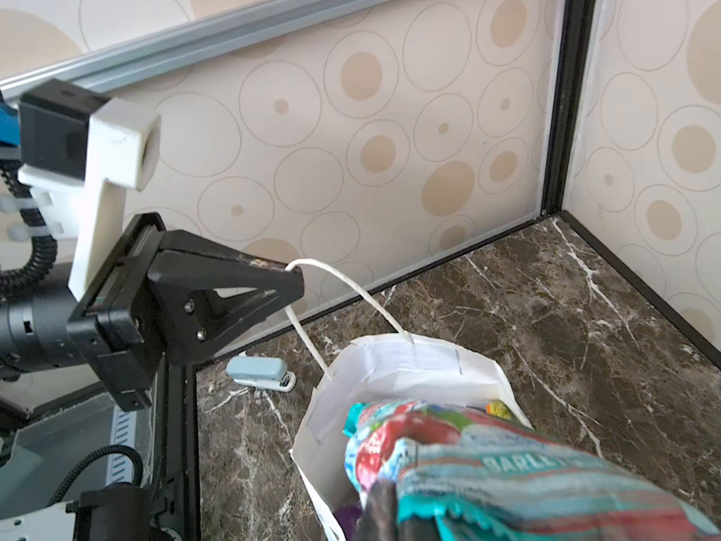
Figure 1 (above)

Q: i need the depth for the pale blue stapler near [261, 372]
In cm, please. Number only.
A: 61.4
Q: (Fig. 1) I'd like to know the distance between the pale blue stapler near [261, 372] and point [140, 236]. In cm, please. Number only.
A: 39.0
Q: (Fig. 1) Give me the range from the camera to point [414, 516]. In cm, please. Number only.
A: 7.7
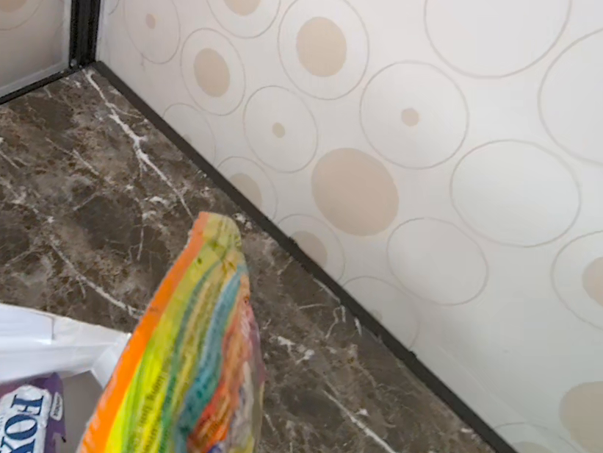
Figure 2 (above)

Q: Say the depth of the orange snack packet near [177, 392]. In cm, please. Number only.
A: 9.2
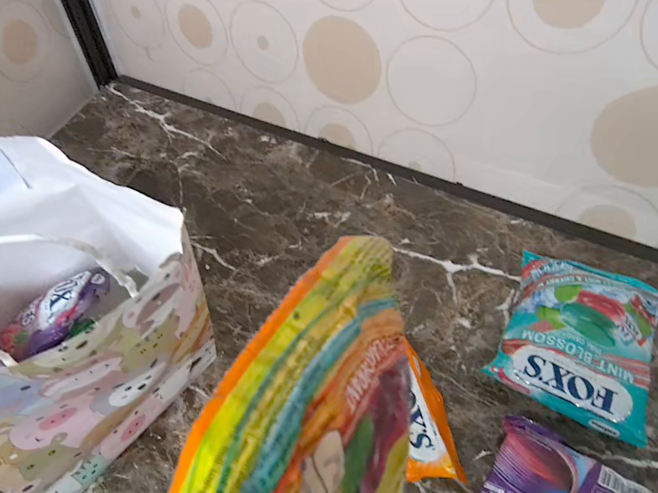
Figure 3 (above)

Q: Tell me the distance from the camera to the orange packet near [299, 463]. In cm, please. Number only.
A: 9.5
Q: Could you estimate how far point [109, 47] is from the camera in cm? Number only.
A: 85.5
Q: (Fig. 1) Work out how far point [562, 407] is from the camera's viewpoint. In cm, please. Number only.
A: 50.8
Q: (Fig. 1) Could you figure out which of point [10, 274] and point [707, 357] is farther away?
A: point [707, 357]
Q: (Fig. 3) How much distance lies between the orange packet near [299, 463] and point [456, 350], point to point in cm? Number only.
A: 46.7
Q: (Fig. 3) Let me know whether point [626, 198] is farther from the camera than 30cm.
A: yep
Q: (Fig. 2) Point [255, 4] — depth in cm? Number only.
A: 53.3
